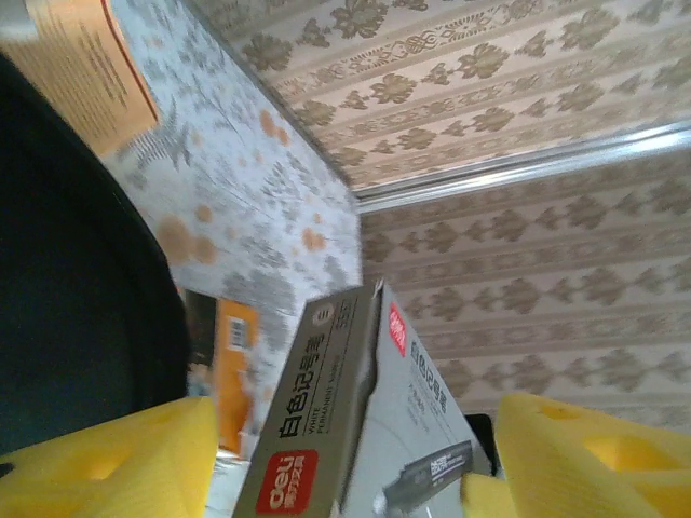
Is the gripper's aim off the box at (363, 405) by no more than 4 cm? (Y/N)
Y
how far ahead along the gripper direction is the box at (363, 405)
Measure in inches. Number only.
0.7
